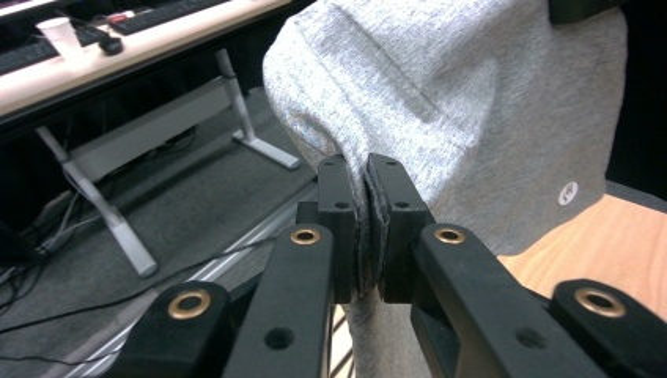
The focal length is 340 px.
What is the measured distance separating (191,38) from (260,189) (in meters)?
0.74

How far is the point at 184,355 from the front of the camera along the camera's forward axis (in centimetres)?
5.2

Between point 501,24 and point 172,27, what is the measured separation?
115.3cm

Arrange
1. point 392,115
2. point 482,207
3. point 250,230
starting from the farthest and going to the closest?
point 250,230, point 482,207, point 392,115

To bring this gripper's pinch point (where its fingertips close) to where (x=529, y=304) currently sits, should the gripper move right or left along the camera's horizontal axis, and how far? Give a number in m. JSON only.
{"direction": "right", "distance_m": 0.023}

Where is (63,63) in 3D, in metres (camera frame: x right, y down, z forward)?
(-0.721, -0.335, 0.904)

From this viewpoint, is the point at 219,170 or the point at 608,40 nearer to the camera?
the point at 608,40

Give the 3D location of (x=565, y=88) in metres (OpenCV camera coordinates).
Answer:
(0.122, -0.053, 0.178)

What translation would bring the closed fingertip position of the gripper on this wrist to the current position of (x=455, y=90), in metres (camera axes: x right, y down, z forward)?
(0.047, -0.048, 0.048)

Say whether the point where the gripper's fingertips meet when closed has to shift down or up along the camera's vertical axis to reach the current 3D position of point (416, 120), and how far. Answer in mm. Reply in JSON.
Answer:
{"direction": "up", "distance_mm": 33}

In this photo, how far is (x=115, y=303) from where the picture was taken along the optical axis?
120.1 centimetres

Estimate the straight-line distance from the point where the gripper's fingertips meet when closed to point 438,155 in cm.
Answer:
5.7

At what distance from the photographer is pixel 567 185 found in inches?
8.06

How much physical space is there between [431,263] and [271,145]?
1.74m

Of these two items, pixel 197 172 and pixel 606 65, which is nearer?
pixel 606 65

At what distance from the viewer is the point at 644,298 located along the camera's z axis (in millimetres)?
368

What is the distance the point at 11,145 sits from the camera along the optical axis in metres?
1.42

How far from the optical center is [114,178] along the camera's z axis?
175.3 centimetres

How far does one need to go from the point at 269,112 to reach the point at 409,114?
201.3 cm

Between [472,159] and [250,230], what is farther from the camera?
[250,230]

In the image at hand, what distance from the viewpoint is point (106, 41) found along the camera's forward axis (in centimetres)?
93.3

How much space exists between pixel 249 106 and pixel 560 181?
2138 mm

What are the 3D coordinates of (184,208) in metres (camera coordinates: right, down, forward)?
(-0.664, 0.086, 1.521)

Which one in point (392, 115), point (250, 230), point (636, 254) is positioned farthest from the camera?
point (250, 230)

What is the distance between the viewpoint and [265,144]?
5.794 ft

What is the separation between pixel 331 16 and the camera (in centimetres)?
15.5

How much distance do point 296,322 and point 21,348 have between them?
1.55 meters
